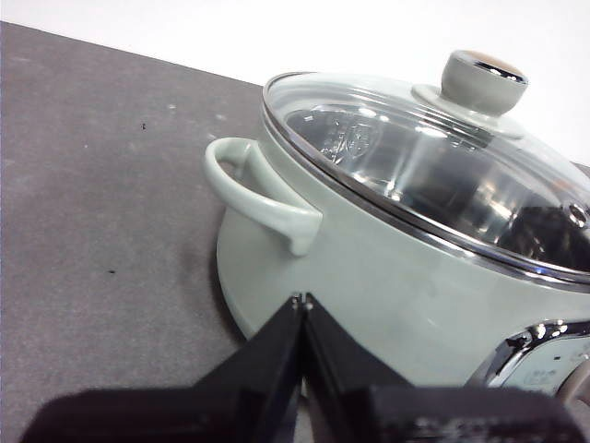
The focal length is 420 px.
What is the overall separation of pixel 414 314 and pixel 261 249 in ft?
0.291

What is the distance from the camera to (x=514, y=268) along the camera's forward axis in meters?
0.178

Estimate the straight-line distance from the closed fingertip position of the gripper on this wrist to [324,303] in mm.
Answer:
78

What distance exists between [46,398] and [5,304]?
0.069 metres

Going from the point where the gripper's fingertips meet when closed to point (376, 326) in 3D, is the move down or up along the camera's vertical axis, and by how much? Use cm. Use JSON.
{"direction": "down", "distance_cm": 2.3}

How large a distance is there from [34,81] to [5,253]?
0.298 metres

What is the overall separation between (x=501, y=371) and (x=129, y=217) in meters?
0.281

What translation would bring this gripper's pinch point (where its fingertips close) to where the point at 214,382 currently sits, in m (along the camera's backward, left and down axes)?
(0.053, 0.016, 0.003)

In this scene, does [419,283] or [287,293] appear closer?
[419,283]

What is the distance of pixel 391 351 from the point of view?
0.660 feet

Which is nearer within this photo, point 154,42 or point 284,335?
point 284,335

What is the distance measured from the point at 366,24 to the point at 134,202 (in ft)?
1.735

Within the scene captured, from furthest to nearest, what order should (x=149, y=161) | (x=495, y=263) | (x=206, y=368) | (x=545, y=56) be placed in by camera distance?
(x=545, y=56) → (x=149, y=161) → (x=206, y=368) → (x=495, y=263)

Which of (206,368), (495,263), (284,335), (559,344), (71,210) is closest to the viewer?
(284,335)

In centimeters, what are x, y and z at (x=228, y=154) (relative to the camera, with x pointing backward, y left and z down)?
(-23.0, 4.1, -3.7)

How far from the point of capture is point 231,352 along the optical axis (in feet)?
0.861

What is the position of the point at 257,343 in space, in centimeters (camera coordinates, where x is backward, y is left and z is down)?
(-9.6, 1.0, 2.8)

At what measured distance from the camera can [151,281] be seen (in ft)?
0.952

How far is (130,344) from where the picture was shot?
0.247 metres

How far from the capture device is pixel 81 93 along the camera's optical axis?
1.603ft

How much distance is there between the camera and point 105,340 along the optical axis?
24.4 cm

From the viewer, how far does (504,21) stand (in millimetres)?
726

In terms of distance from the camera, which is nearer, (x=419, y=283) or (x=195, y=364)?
(x=419, y=283)

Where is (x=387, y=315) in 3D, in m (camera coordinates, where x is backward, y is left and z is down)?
(-0.194, -0.040, 0.043)

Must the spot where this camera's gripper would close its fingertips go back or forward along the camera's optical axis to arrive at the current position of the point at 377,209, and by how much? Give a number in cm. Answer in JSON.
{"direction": "forward", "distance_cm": 4.7}

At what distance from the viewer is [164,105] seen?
53.3 cm

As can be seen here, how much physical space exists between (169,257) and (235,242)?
0.268 feet
